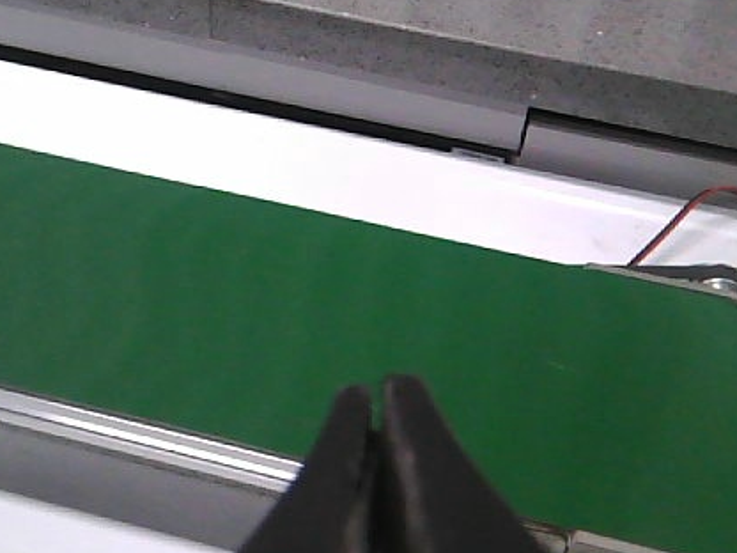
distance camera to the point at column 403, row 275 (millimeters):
417
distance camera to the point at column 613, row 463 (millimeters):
346
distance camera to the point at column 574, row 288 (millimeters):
421
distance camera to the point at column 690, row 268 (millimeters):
443
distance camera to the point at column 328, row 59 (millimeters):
588
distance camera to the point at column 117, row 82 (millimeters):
654
